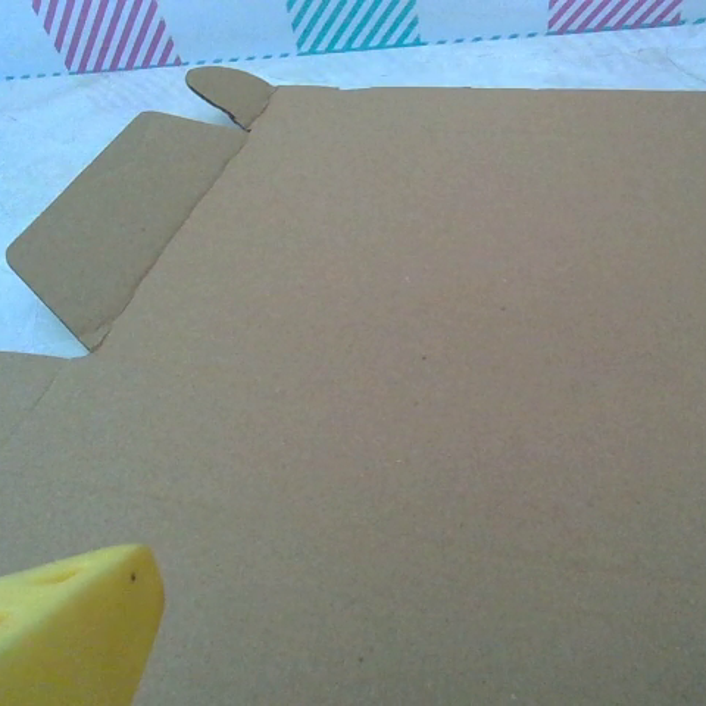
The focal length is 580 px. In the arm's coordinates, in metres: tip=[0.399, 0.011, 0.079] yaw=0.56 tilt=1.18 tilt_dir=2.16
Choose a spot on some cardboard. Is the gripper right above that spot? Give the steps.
Cardboard: at (456, 397)
Spot straight below the gripper: (467, 673)
Offset right in the image: about -0.002 m
Offset up in the image: about 0.084 m
Image right, in the arm's axes = (cos(yaw), sin(yaw)) = (cos(0.56), sin(0.56)) = (0.847, 0.531)
Image up, in the arm's axes = (-sin(yaw), cos(yaw)) = (-0.531, 0.847)
Move = offset right * image right + offset up * image up = -0.002 * (0.847, 0.531) + 0.084 * (-0.531, 0.847) = (-0.046, 0.070) m
Goal = tip + move = (0.399, 0.011) + (-0.046, 0.070) = (0.353, 0.081) m
Length of the move = sqrt((-0.046)^2 + 0.070^2) = 0.084 m
Lined up (within 0.02 m)? 0.084 >= 0.02, so no
